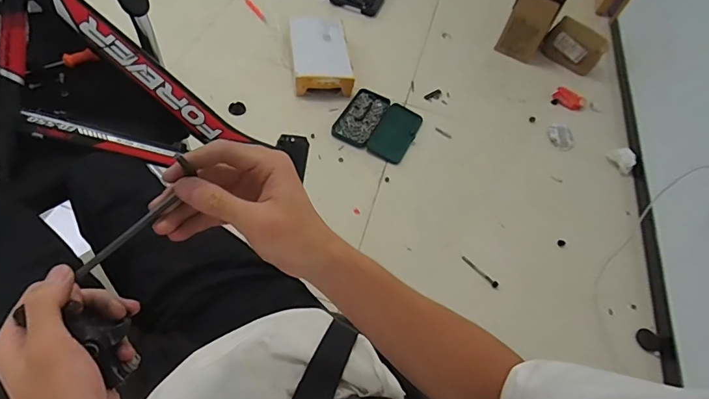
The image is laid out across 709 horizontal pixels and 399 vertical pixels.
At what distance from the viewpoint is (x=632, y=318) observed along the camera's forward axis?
1242mm

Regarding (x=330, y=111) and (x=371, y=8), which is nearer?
(x=330, y=111)

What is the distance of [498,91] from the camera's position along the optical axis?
165.8cm

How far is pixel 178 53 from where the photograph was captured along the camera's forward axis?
5.031 ft

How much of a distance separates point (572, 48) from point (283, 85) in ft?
3.60

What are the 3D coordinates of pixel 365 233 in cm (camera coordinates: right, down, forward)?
(2.8, 9.5, 125.9)

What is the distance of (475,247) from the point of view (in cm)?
125.9

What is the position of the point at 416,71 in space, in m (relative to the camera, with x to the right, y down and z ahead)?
(0.230, -0.479, 1.699)

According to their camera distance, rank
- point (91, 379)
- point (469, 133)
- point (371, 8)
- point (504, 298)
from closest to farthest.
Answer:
point (91, 379) < point (504, 298) < point (469, 133) < point (371, 8)

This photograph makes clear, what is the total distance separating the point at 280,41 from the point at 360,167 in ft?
2.01

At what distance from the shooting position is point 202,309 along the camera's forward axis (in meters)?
0.50

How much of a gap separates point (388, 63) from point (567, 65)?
68.6 cm

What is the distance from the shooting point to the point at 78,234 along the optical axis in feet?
2.02

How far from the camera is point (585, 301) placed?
1.24 m

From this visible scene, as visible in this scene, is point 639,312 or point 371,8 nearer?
point 639,312

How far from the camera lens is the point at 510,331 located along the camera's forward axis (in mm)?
1181

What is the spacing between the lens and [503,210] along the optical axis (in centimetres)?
138.5

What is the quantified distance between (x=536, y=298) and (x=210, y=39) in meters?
1.37

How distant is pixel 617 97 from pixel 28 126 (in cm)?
185.3

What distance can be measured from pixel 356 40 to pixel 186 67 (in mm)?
674

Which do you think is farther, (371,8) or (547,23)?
(371,8)

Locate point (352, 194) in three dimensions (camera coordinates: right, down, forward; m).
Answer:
(-0.008, -0.014, 1.305)

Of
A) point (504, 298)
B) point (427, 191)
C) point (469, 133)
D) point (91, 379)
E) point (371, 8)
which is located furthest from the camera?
point (371, 8)
